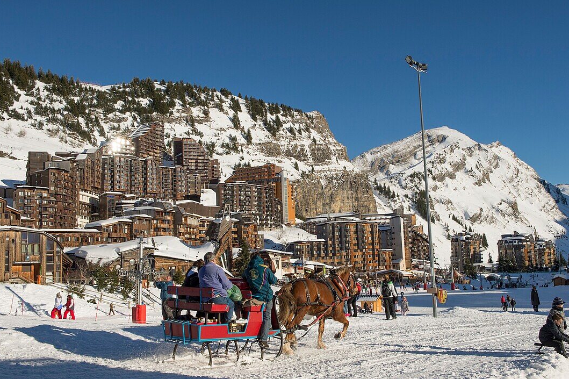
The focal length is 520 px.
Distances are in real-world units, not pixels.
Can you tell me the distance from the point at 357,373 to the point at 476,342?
5008mm

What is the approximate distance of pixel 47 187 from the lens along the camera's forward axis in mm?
77676

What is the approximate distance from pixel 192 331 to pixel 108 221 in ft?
232

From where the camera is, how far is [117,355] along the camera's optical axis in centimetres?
967

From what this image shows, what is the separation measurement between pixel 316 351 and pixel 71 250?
5142cm

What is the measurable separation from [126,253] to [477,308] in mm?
33788

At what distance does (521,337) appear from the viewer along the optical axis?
12962 mm

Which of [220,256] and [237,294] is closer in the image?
[237,294]

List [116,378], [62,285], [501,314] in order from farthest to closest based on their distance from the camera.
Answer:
[62,285], [501,314], [116,378]

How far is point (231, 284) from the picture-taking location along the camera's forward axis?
921 centimetres

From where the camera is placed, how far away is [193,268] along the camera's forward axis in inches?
443

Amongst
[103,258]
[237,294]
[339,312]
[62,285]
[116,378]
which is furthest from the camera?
[103,258]

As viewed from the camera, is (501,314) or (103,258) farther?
(103,258)

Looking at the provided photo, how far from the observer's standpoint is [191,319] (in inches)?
362

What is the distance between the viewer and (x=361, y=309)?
27224mm

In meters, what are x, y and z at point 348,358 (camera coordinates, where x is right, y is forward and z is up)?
(1.20, 9.68, -3.13)

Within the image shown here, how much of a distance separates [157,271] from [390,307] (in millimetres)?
35802

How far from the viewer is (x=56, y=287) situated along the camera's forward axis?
32236mm

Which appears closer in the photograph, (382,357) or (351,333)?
(382,357)

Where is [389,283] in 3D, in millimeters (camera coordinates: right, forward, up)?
(4177, 20794, -3728)

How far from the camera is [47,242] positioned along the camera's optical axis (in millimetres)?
40542

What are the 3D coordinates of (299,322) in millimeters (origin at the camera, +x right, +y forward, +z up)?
(304, 10528, -2686)

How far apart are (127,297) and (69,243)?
37301 millimetres
